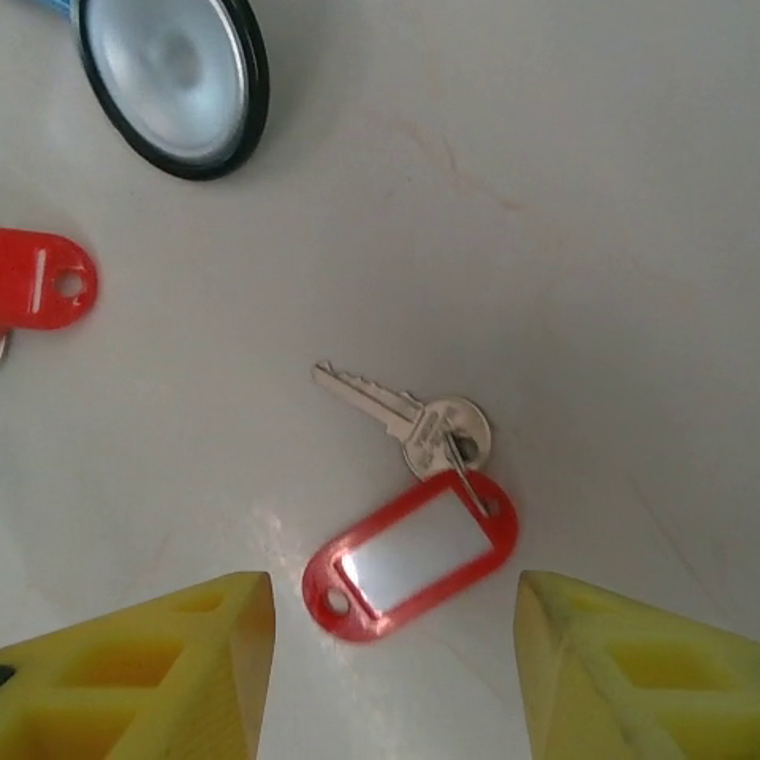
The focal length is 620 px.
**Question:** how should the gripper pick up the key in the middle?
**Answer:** grip the attached plastic tag by its long sides and lift gently so the key hangs from the ring.

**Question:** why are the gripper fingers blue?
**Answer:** they're yellow, not blue.

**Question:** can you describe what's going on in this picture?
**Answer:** a small metal key with a red plastic tag lies on a pale surface, with yellow gripper fingers on either side at the bottom. another red tag is partly visible at the left edge. a round silver object with a dark rim pokes in at the top left.

